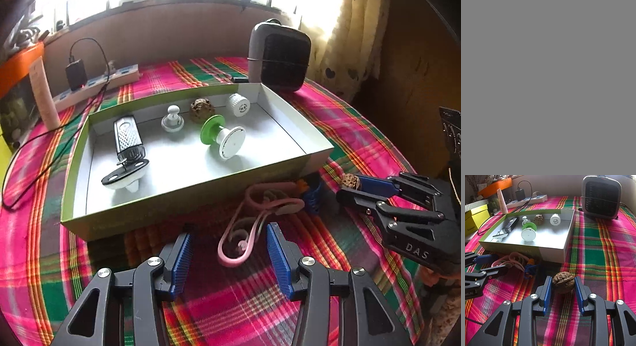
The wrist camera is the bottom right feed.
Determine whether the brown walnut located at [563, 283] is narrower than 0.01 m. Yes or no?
no
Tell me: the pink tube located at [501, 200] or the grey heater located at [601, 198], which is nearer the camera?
Looking at the pink tube located at [501, 200] and the grey heater located at [601, 198], the camera sits closer to the grey heater.
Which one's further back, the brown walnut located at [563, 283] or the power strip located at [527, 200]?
Comparing how far the brown walnut located at [563, 283] and the power strip located at [527, 200] are from the camera, the farther is the power strip.
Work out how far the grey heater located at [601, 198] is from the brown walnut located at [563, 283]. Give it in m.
Between the grey heater located at [601, 198] and the brown walnut located at [563, 283], the distance is 0.237 m.
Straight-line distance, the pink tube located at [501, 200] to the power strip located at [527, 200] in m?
Between the pink tube located at [501, 200] and the power strip located at [527, 200], the distance is 0.141 m.
